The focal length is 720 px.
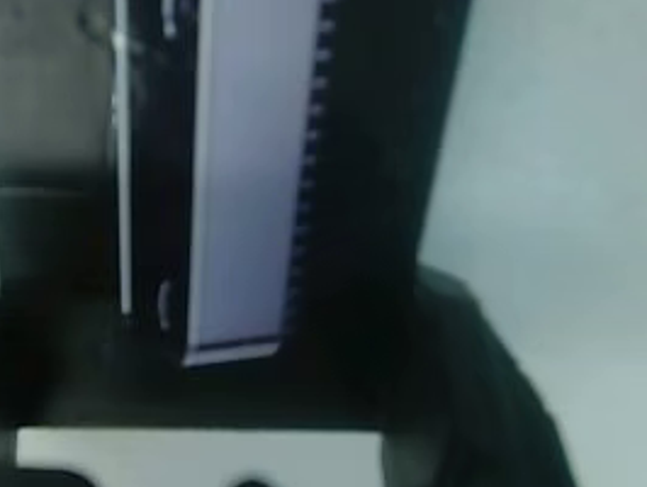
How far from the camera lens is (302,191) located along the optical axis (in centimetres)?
9.2

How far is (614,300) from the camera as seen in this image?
0.14 meters

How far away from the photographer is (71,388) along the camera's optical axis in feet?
0.32

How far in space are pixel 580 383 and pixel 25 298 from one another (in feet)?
0.34

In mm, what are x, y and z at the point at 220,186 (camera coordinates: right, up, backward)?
(-13, 7, -90)

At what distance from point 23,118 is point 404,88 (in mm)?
45

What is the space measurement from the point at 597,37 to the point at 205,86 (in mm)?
77

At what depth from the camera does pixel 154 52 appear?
0.08 meters

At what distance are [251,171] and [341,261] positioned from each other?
0.057 ft

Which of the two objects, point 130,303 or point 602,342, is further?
point 602,342

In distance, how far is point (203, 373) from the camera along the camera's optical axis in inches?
3.91

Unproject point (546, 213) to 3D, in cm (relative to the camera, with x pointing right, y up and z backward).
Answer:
(3.8, 0.5, -13.7)

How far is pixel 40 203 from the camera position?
87mm

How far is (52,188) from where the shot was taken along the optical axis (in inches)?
3.40

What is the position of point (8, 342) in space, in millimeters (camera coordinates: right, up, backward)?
(-43, -13, -92)

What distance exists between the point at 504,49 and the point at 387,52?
0.05m

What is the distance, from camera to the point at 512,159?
0.13 meters

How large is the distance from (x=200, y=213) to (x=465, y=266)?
2.39 inches

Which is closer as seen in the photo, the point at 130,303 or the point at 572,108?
the point at 130,303

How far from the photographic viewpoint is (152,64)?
3.28 inches
